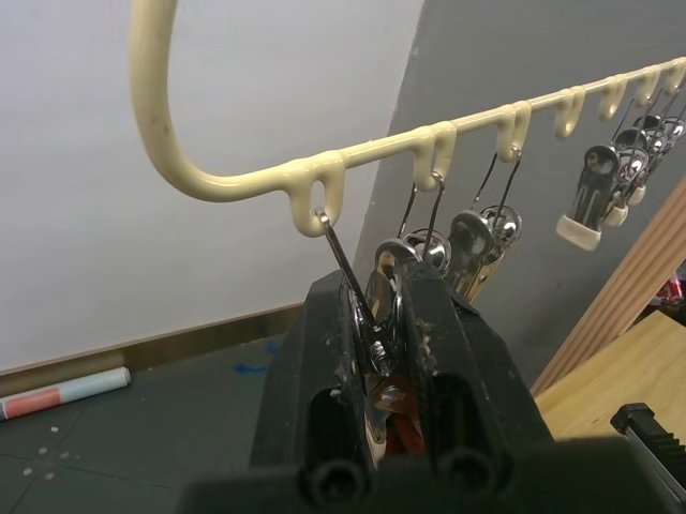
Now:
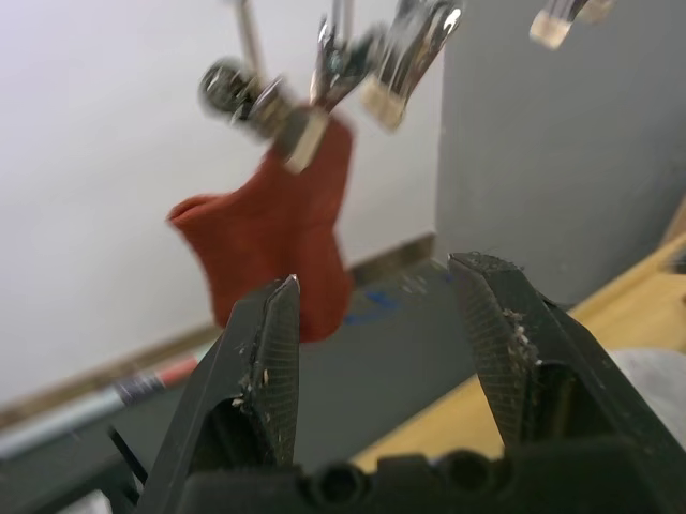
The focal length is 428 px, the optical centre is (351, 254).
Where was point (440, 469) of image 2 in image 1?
on the gripper
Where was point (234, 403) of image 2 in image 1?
on the gripper
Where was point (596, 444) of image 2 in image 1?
on the gripper
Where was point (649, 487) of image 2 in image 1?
on the gripper
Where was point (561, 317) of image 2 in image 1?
on the gripper
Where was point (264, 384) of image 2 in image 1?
on the gripper
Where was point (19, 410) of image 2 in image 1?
out of view
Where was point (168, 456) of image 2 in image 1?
on the gripper
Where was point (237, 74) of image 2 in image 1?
moved
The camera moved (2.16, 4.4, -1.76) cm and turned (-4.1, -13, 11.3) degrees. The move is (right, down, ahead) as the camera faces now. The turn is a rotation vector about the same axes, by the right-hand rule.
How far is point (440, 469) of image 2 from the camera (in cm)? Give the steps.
In image 1: it moves with the camera, so can't triangulate
Depth ≈ 5.7 cm
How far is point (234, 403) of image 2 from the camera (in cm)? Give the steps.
In image 1: it moves with the camera, so can't triangulate
Depth ≈ 6.2 cm
